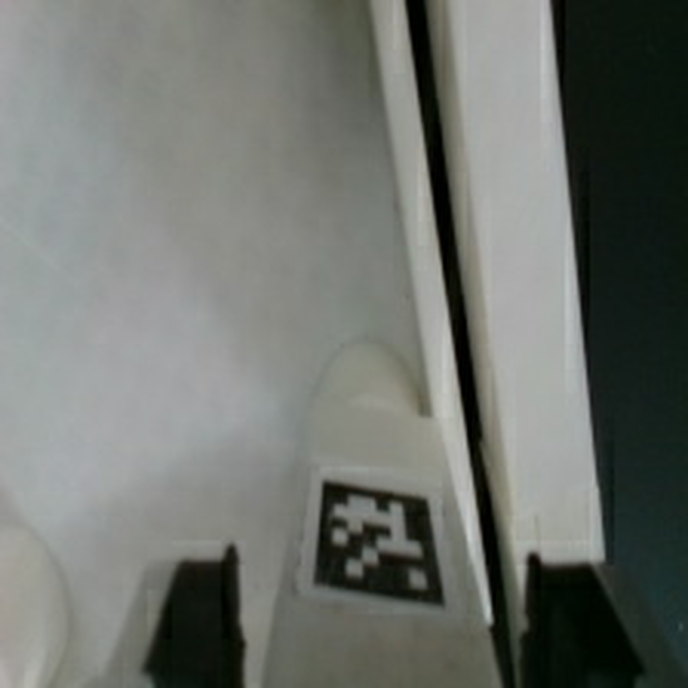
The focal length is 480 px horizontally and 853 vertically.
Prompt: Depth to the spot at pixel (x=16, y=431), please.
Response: That's 14.5 centimetres.

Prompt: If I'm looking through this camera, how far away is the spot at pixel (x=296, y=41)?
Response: Close to 12.7 centimetres.

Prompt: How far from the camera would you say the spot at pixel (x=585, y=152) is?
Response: Roughly 13.1 centimetres from the viewpoint.

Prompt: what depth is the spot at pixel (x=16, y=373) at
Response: Maybe 14.2 centimetres.

